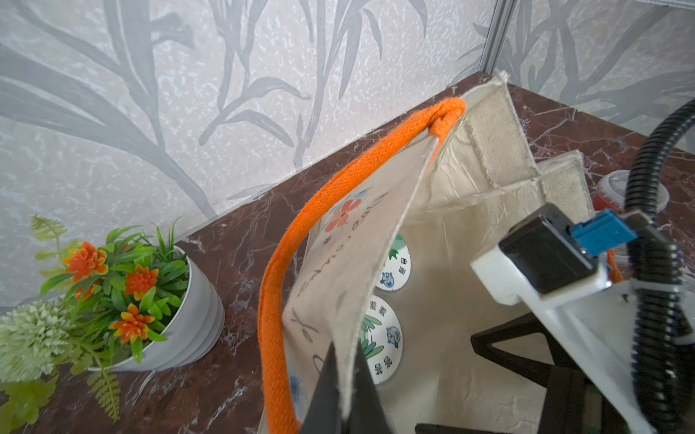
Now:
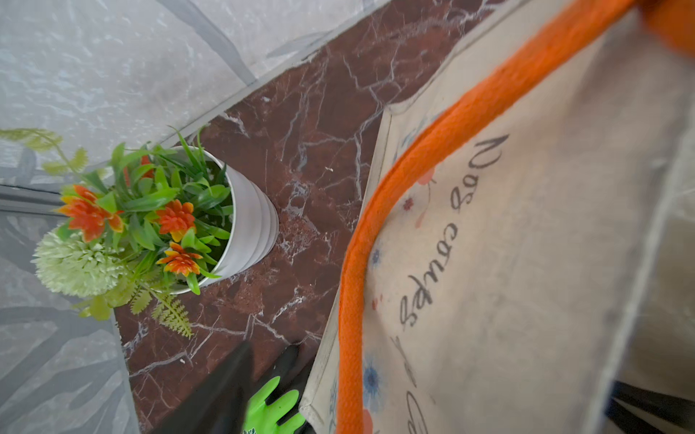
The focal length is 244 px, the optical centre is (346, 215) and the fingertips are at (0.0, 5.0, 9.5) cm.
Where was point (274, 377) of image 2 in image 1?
out of view
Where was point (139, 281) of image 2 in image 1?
[85, 347]
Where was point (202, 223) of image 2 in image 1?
[161, 290]
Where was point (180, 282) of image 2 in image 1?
[123, 353]
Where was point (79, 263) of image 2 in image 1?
[28, 336]
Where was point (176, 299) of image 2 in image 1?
[113, 373]
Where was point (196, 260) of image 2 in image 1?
[147, 323]
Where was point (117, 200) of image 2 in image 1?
[108, 255]
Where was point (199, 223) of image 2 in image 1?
[159, 290]
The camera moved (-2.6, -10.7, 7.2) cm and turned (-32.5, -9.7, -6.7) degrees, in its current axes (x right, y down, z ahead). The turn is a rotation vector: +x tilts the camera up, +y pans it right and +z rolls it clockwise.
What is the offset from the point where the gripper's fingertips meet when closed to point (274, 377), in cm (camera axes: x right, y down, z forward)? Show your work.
In image 1: out of view, so can't triangulate
Depth by eye ≈ 28.4 cm
Right of the camera ≈ -8.3 cm
Down from the camera ≈ 17.7 cm
Offset = (right, down, depth) - fingertips = (-8.3, 17.7, 28.4) - (0.0, 5.0, 9.5) = (-8.3, 12.7, 18.9) cm
Between the fingers? no
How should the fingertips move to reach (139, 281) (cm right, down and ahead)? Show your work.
In image 1: (85, 347)
Lens distortion: small
Corrected for the turn = (85, 347) rotated by (32.5, 9.7, 6.7) degrees = (173, 169)
Parallax in y = 169 - 281 = -112 px
Pixels from centre = 169 - 215 = -46 px
Depth = (focal length * move down - pixels from centre * move ahead) / parallax = (244 * (-10.7) - (-46) * 7.2) / (-112) = (-2610.8 - (-331.2)) / (-112) = -2279.6 / (-112) = 20.4 cm
Right of the camera ≈ -17.4 cm
Down from the camera ≈ 5.2 cm
Offset = (right, down, depth) - fingertips = (-17.4, 5.2, 20.4) - (0.0, 5.0, 9.5) = (-17.4, 0.2, 10.9) cm
Between the fingers? no
